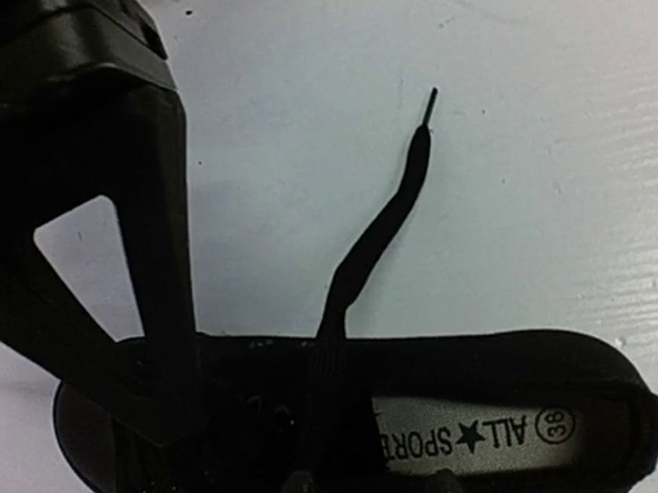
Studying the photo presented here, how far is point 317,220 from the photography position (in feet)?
0.74

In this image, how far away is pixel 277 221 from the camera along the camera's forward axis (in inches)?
9.17

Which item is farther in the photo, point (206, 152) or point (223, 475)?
point (206, 152)

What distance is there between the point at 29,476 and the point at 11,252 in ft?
0.84

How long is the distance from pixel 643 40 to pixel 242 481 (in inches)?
8.91

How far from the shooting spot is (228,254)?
0.790ft

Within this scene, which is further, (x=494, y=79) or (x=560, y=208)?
(x=494, y=79)

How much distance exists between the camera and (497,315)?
182 mm

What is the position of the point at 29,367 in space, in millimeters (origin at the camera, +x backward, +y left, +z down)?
(-294, 193, 79)

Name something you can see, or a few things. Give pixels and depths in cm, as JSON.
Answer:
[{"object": "pale printed label", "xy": [466, 436], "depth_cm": 15.8}]

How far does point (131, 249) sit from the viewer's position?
0.10 m

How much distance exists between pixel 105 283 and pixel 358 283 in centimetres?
15.3

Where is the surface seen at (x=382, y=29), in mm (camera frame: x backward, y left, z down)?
(-233, -24, -103)

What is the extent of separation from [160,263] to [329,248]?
123 millimetres

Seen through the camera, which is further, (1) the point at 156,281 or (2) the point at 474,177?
(2) the point at 474,177

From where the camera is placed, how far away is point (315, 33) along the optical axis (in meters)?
0.25

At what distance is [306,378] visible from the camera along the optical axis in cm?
15.5

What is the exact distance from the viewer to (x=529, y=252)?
18.2 cm
